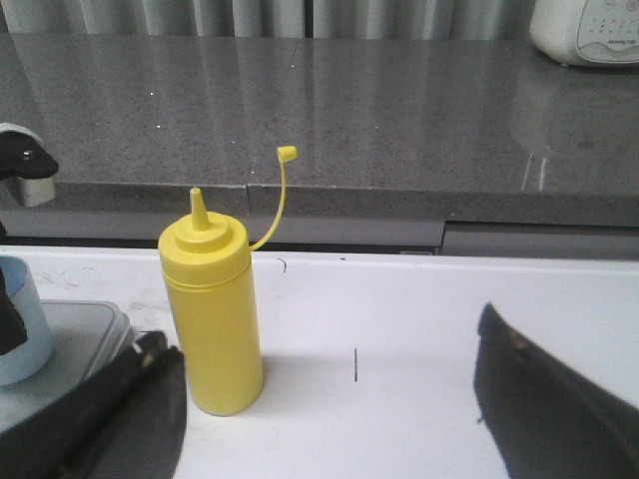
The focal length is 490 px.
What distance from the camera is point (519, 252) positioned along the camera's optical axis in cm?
58.4

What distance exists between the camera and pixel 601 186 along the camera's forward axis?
0.537 metres

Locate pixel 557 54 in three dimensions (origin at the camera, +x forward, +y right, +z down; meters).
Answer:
(0.863, 0.420, -0.302)

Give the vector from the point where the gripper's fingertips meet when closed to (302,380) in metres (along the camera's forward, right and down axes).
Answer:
(0.322, -0.016, 0.104)

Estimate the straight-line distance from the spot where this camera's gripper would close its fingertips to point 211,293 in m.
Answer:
0.225

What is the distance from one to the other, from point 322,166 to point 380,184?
7.6cm

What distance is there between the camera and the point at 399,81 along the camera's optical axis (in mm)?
818

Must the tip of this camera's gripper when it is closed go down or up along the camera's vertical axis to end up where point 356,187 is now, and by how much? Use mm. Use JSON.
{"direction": "up", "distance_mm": 77}

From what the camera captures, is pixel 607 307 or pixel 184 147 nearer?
pixel 607 307

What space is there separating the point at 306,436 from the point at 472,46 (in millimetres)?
857

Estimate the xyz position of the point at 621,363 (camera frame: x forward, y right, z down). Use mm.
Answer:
(454, 279, 124)

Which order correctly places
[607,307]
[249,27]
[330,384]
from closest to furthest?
[330,384] → [607,307] → [249,27]

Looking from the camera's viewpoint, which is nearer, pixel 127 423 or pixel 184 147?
pixel 127 423

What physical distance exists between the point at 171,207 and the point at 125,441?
1.588 ft

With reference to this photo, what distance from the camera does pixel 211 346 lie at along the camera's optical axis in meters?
0.358

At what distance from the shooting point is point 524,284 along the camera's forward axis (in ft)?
1.783

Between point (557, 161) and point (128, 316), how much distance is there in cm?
50.5

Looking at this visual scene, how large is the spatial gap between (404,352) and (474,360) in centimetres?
6.4

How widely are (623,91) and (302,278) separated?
60.7 cm

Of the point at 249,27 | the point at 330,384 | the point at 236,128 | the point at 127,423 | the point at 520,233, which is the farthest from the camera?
the point at 249,27

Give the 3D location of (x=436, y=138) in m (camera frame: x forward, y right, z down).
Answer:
(0.636, 0.155, -0.116)

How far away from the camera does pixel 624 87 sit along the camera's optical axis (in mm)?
791

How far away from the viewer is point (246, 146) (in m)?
0.614

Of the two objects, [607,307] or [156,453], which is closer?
[156,453]

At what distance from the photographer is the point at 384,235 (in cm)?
57.9

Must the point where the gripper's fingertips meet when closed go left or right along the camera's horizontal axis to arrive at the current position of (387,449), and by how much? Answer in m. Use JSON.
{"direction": "right", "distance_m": 0.053}

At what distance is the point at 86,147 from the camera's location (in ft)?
1.999
